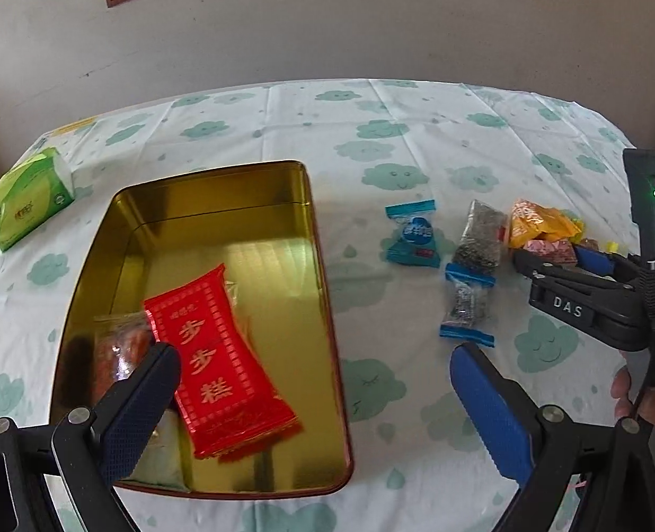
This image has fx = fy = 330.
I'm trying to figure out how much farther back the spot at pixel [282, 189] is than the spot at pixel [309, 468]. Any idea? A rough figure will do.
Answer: 109mm
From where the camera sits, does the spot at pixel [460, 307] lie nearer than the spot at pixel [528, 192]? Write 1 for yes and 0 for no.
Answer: 1
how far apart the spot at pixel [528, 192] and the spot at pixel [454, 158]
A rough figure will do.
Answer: 95mm
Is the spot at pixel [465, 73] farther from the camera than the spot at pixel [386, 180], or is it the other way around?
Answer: The spot at pixel [465, 73]
